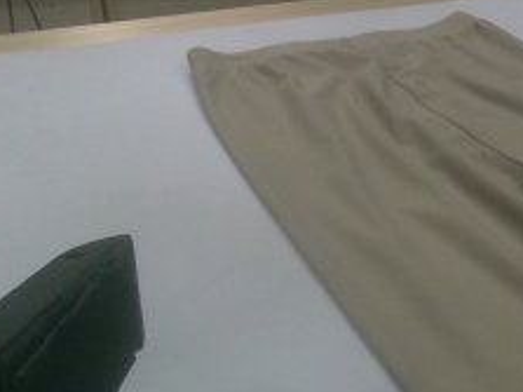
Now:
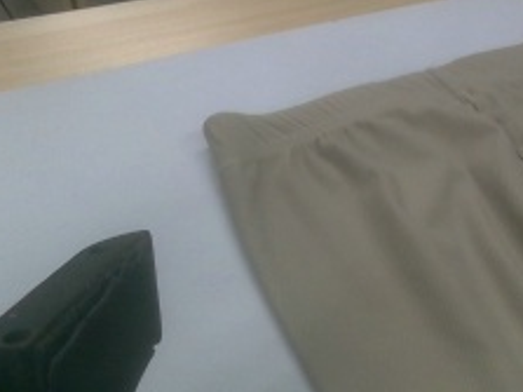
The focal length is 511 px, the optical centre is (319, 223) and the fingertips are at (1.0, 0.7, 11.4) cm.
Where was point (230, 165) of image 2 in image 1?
[199, 70]
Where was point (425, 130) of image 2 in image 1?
[327, 61]
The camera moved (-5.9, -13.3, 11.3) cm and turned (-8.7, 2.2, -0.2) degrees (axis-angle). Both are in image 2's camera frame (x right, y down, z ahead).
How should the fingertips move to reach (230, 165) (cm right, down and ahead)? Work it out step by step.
In image 1: (199, 70)
Lens distortion: small
Without the rotation = (199, 70) rotated by (8.7, -2.2, 0.2) degrees = (171, -22)
Disparity in y = -22 - 165 = -187 px
Pixels from centre = -22 - 223 = -245 px
Depth = (focal length * move down - pixels from centre * move ahead) / disparity = (511 * (-13.3) - (-245) * 11.3) / (-187) = (-6796.3 - (-2768.5)) / (-187) = -4027.8 / (-187) = 21.5 cm
Right of the camera = (x - centre x) * depth / focal length = (230 - 319) * 21.5 / 511 = -3.7 cm
Down from the camera = (y - centre y) * depth / focal length = (165 - 223) * 21.5 / 511 = -2.4 cm
Offset = (right, down, depth) - fingertips = (-3.7, -2.4, 21.5) - (1.0, 0.7, 11.4) = (-4.7, -3.1, 10.1) cm
Would the fingertips close on that exact spot? no
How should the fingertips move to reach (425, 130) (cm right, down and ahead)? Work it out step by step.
In image 1: (327, 61)
Lens distortion: small
Without the rotation = (327, 61) rotated by (8.7, -2.2, 0.2) degrees = (308, -29)
Disparity in y = -29 - 130 = -159 px
Pixels from centre = -29 - 223 = -252 px
Depth = (focal length * move down - pixels from centre * move ahead) / disparity = (511 * (-13.3) - (-252) * 11.3) / (-159) = (-6796.3 - (-2847.6)) / (-159) = -3948.7 / (-159) = 24.8 cm
Right of the camera = (x - centre x) * depth / focal length = (425 - 319) * 24.8 / 511 = 5.1 cm
Down from the camera = (y - centre y) * depth / focal length = (130 - 223) * 24.8 / 511 = -4.5 cm
Offset = (right, down, depth) - fingertips = (5.1, -4.5, 24.8) - (1.0, 0.7, 11.4) = (4.1, -5.2, 13.4) cm
Would the fingertips close on that exact spot? no
